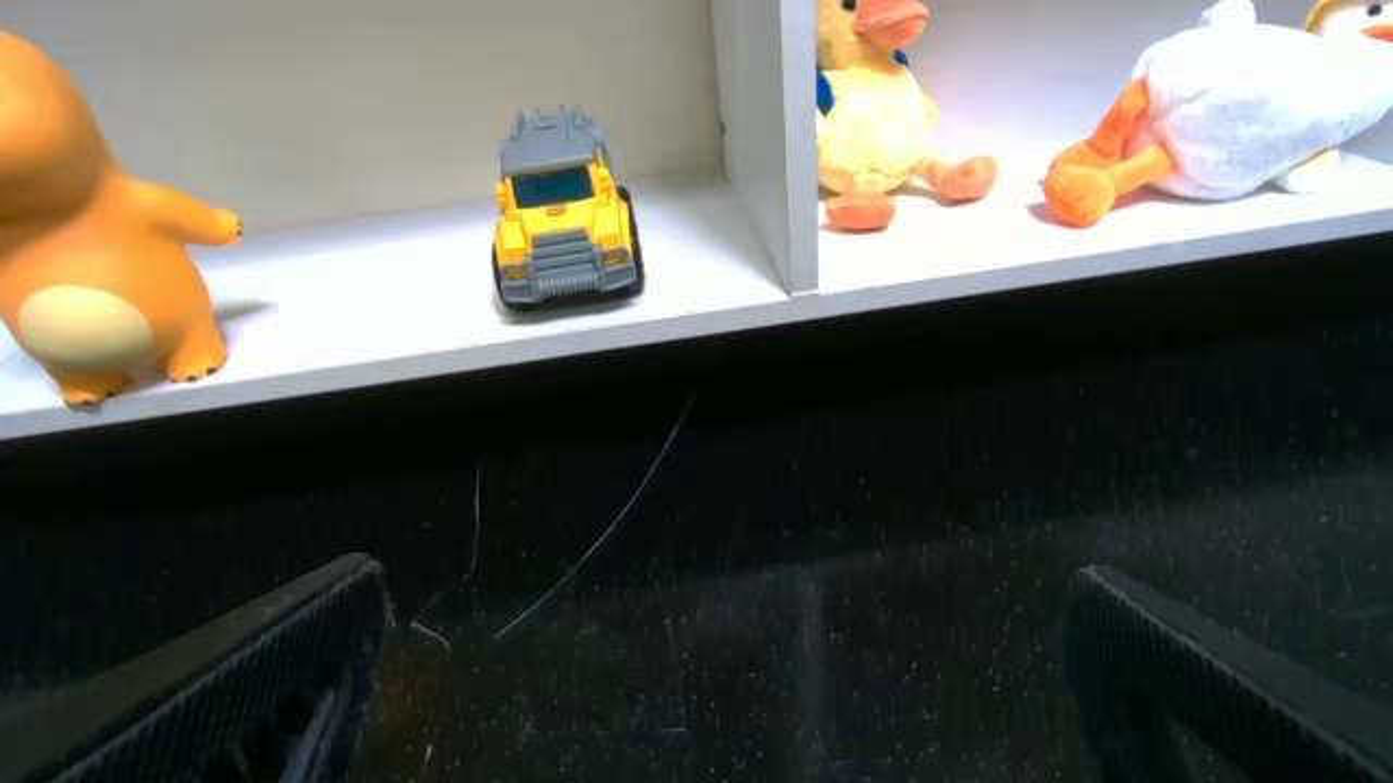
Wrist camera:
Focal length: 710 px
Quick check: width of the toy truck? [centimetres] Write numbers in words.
five centimetres
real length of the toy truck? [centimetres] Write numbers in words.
eight centimetres
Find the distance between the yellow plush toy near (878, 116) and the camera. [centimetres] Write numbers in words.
thirty-five centimetres
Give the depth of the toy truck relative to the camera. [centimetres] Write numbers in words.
twenty-nine centimetres
